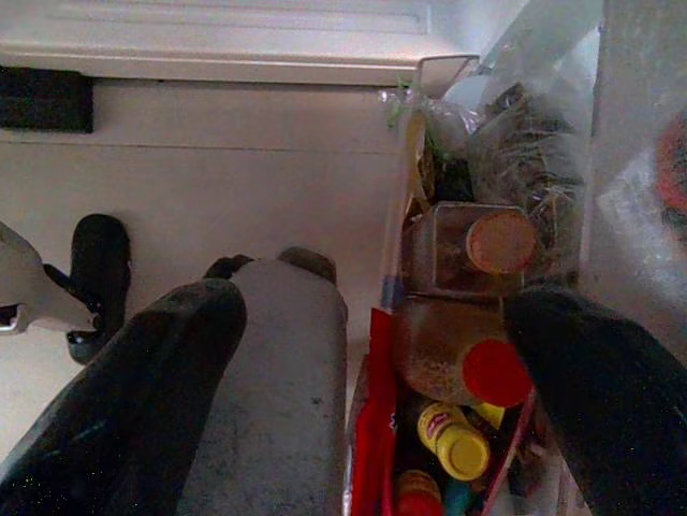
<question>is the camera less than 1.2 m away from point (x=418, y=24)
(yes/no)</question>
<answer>Yes.</answer>
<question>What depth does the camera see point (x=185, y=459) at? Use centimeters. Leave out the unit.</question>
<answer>7.3</answer>
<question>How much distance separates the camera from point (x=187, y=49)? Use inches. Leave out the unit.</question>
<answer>20.6</answer>
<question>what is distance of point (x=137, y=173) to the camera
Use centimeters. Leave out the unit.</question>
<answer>61.0</answer>
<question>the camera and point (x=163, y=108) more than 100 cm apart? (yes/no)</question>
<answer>No.</answer>
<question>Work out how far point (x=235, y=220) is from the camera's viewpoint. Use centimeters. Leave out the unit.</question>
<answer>61.1</answer>
